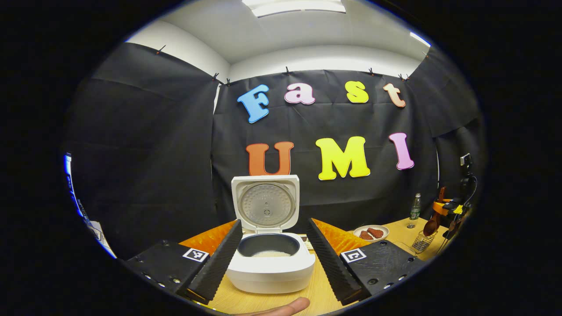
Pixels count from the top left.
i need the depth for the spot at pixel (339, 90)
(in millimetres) Roughly 815 mm.
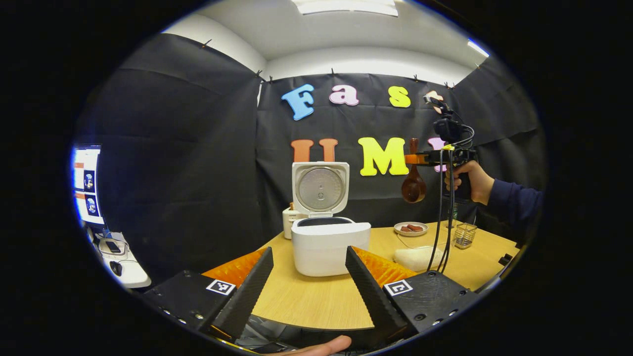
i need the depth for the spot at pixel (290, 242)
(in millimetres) Roughly 667 mm.
